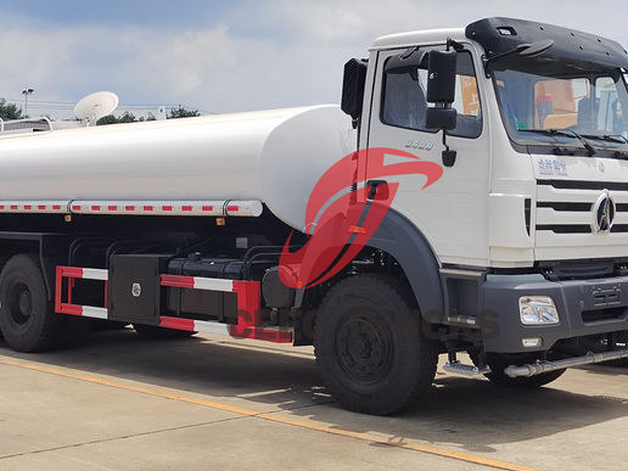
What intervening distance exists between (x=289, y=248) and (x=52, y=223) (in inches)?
154

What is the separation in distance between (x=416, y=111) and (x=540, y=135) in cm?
96

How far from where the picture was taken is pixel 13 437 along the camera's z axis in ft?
24.7

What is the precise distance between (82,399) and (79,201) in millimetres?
2694

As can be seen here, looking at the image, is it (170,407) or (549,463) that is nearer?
(549,463)

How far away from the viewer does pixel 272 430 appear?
7987 millimetres

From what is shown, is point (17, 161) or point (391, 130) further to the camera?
point (17, 161)

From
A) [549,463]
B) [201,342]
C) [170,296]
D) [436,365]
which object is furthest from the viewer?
[201,342]

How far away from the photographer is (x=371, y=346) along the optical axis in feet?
27.6

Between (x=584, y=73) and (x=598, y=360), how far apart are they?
7.64ft

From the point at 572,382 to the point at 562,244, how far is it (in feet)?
9.39

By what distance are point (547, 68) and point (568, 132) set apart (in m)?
0.53

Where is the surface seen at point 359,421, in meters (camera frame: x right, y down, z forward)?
(0.35, 1.44, 8.27)

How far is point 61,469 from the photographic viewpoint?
262 inches

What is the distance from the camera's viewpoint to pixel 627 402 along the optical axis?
939 centimetres

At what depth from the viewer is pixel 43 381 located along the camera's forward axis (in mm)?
10035

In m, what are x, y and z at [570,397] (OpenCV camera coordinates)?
(2.28, 1.43, 9.61)

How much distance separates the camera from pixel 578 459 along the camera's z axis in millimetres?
7209

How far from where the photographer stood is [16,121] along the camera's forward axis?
543 inches

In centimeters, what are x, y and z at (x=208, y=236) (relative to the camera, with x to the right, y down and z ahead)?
(-106, 1, 1042)

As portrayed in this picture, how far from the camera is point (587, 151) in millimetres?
8273

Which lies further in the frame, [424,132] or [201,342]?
[201,342]

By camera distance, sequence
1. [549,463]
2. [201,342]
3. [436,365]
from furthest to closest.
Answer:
[201,342], [436,365], [549,463]
